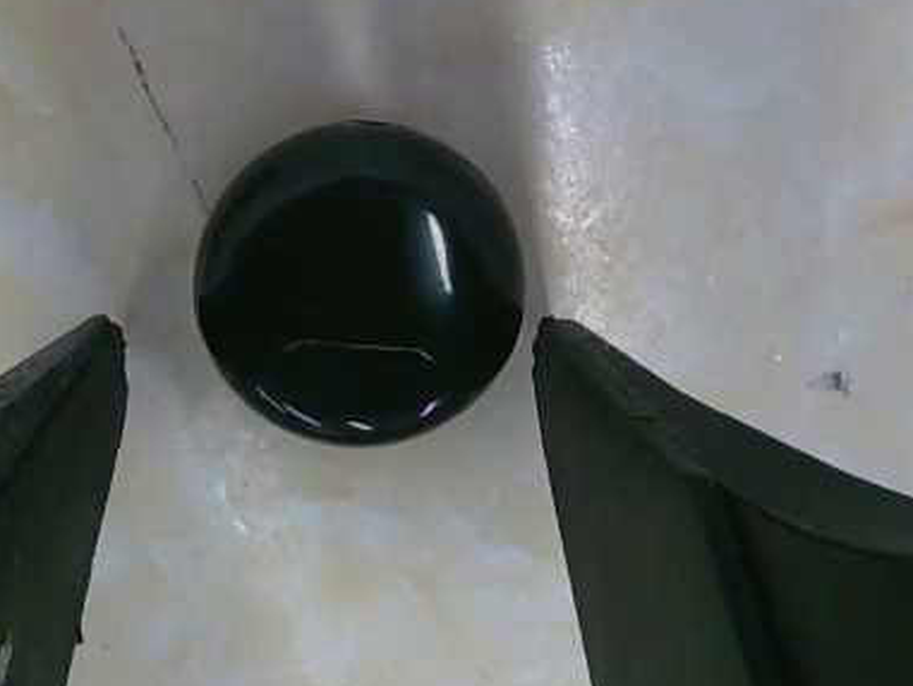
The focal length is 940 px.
how wide would u say the glossy black round puck at (363, 265) is
1: 4.7 cm 2: 8.8 cm
1
How far does the camera sit from the glossy black round puck at (363, 265)?
1: 19.3 cm 2: 13.1 cm 3: 8.9 cm
2
